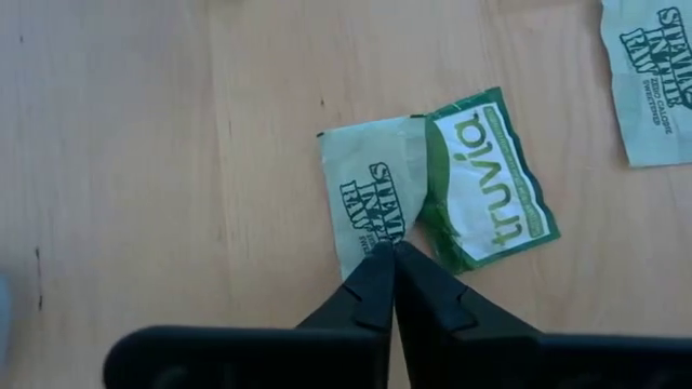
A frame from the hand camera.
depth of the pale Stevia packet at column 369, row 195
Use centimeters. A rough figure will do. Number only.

10

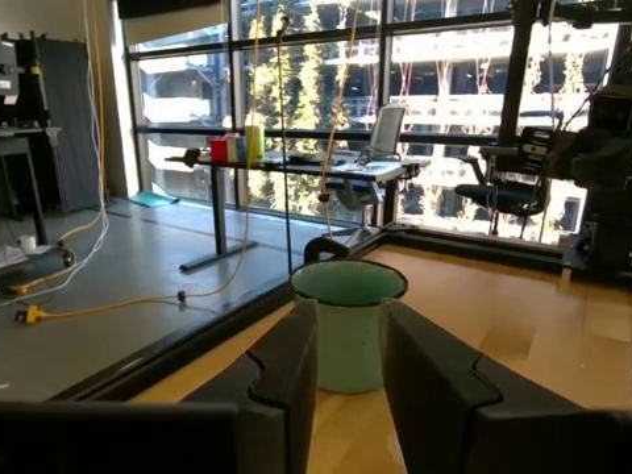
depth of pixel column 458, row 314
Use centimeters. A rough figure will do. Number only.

55

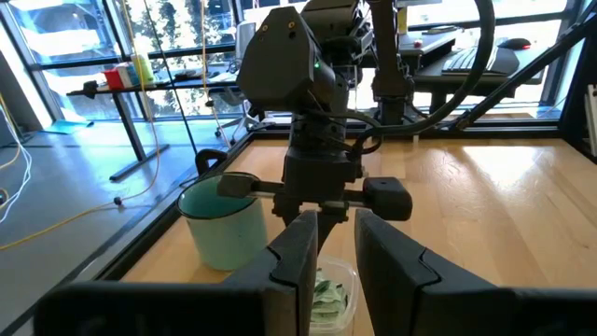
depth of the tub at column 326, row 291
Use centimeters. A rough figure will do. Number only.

30

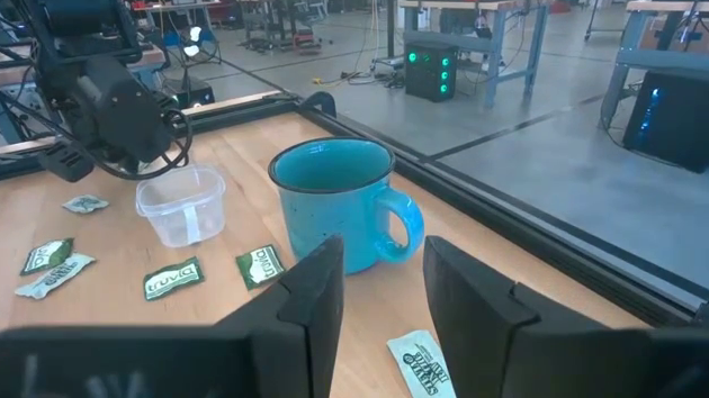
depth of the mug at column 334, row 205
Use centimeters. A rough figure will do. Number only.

30

